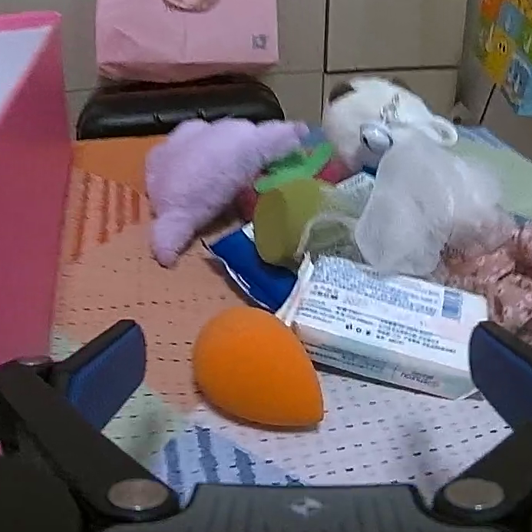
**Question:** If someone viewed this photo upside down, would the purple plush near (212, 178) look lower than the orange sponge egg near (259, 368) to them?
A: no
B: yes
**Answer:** B

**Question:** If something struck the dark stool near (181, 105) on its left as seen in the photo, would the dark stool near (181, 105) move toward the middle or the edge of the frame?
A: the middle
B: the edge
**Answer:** A

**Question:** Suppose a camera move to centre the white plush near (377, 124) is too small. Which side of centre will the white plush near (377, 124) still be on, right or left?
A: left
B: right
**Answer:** B

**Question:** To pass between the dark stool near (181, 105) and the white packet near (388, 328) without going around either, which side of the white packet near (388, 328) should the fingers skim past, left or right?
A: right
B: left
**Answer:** B

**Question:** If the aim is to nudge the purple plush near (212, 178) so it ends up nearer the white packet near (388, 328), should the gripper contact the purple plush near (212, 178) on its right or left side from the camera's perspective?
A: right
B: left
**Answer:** B

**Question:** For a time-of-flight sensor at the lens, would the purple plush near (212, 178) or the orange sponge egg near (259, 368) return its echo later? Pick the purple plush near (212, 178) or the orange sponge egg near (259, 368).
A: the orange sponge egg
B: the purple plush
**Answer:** B

